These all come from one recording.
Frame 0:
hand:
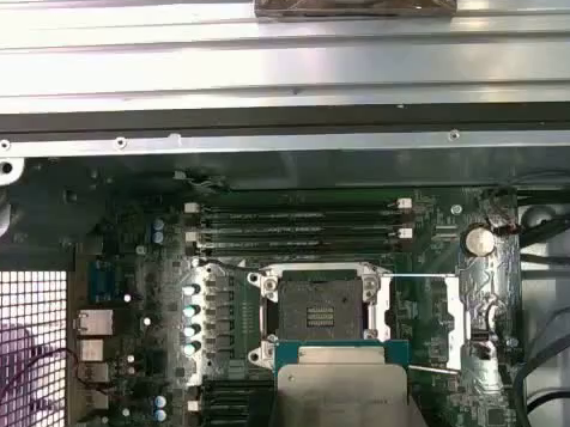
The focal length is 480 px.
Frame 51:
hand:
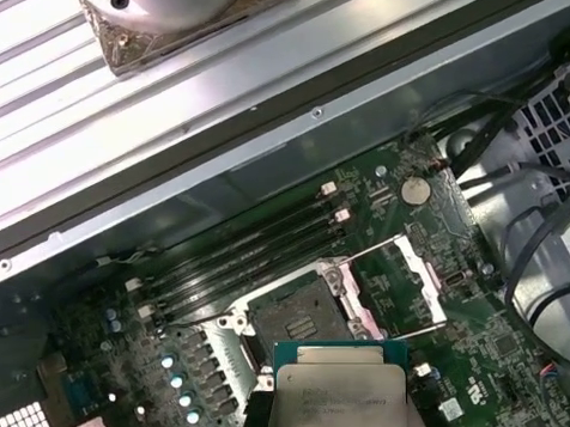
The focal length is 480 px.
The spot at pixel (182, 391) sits 32.8 cm from the camera.
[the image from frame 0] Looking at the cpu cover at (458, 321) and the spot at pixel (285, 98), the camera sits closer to the cpu cover at (458, 321).
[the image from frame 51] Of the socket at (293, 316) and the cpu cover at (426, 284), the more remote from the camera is the socket.
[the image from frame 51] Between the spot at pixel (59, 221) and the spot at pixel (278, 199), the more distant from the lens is the spot at pixel (278, 199).
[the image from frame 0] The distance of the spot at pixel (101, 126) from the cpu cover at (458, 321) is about 22.2 cm.
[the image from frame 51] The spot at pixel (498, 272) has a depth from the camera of 31.9 cm.
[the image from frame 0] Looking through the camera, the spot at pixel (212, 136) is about 20.0 cm away.
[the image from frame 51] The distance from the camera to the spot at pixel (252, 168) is 24.9 cm.
